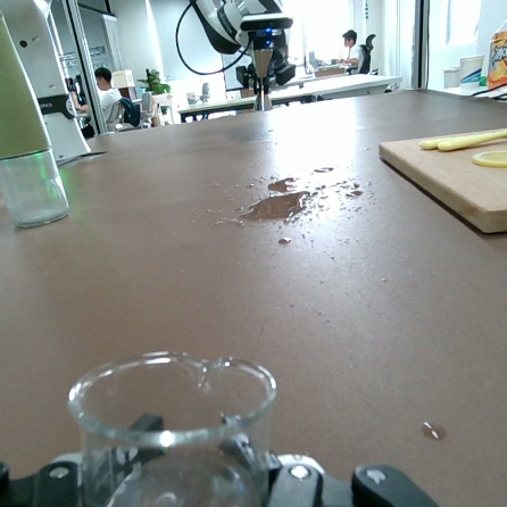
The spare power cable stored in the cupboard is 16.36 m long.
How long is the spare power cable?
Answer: 16.36 m
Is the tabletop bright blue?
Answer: No, the tabletop is brown.
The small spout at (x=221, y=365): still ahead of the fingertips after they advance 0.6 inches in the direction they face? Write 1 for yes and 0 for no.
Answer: 1
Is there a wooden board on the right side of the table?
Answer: Yes, a light wooden board is on the right side.
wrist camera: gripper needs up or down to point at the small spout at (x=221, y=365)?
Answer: I'd say up.
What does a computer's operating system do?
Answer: It manages the computer's hardware and lets other programs run.
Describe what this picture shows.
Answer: A robot gripper's view shows a clear glass beaker in front of a brown table with spilled liquid on it, a wooden board to the right, and a robot arm and office desks in the background.
